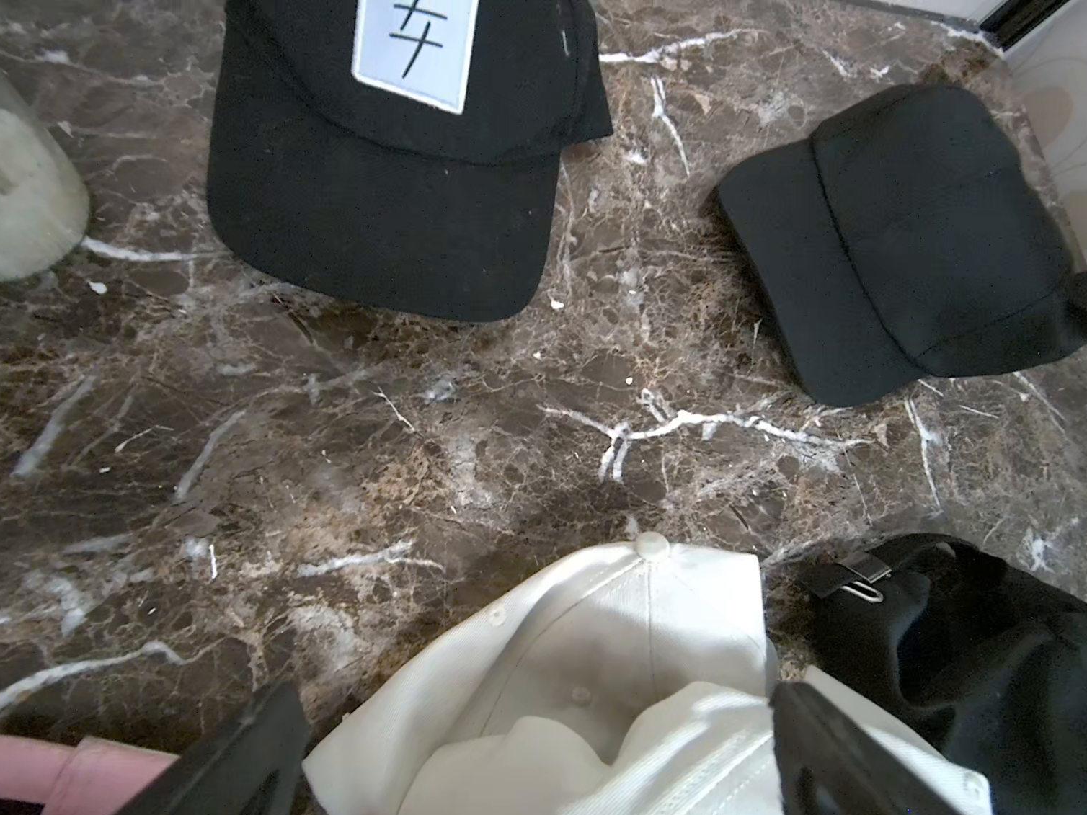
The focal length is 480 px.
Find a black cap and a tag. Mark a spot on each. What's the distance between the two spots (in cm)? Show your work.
Black cap: at (397, 115), depth ~ 21.7 cm
Tag: at (411, 52), depth ~ 21.0 cm
Offset across the image ~ 2.3 cm
Depth offset = 21.7 - 21.0 = 0.7 cm
Straight-line distance = sqrt(offset across the image**2 + depth offset**2) = sqrt(2.3**2 + 0.7**2) = 2.4 cm
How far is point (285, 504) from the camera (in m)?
0.208
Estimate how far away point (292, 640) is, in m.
0.198
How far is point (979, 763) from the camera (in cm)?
20.8
